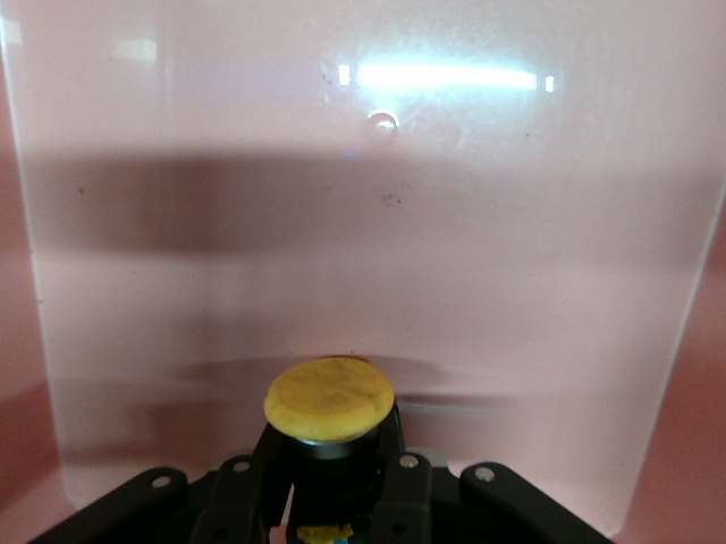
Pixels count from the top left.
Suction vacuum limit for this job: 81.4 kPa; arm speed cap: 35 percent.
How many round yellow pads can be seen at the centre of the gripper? There is one round yellow pad.
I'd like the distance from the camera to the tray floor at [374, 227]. About 138 millimetres.
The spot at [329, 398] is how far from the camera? 129 millimetres.
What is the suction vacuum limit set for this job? 81.4 kPa
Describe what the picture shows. A black gripper with a round yellow pad at its centre is over a shiny, pinkish plastic bin that looks empty, with a bright light reflected in its bottom.
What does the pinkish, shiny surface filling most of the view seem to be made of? Smooth, glossy plastic
